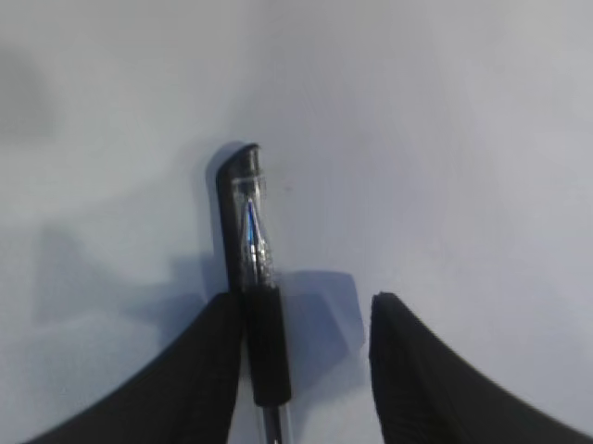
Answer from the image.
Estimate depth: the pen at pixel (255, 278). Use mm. 118 mm
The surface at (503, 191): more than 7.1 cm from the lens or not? yes
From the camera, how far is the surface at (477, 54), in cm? 13.4 cm
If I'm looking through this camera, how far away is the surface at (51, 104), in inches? 4.4 in
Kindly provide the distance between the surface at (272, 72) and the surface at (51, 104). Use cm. 5.5 cm
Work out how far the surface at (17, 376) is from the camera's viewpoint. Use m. 0.110 m
